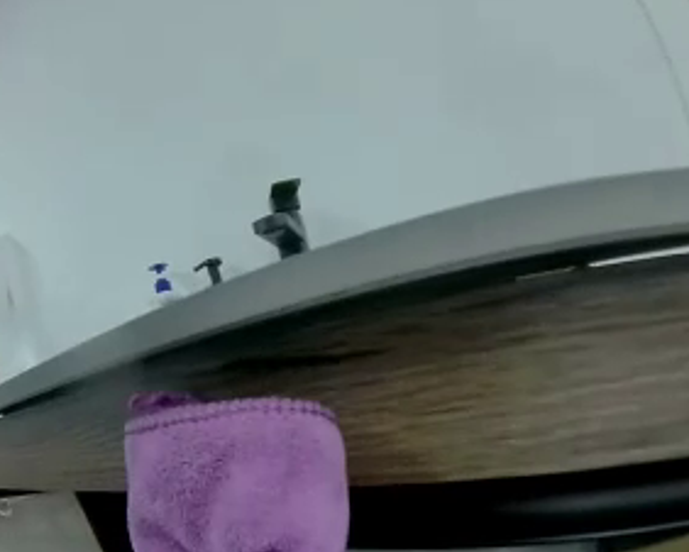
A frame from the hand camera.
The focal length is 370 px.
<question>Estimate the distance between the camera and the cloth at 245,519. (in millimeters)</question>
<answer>From the lens, the cloth at 245,519 is about 80 millimetres away.</answer>
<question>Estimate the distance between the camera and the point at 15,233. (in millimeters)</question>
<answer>From the lens, the point at 15,233 is about 868 millimetres away.</answer>
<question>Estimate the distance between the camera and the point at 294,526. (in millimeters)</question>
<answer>From the lens, the point at 294,526 is about 80 millimetres away.</answer>
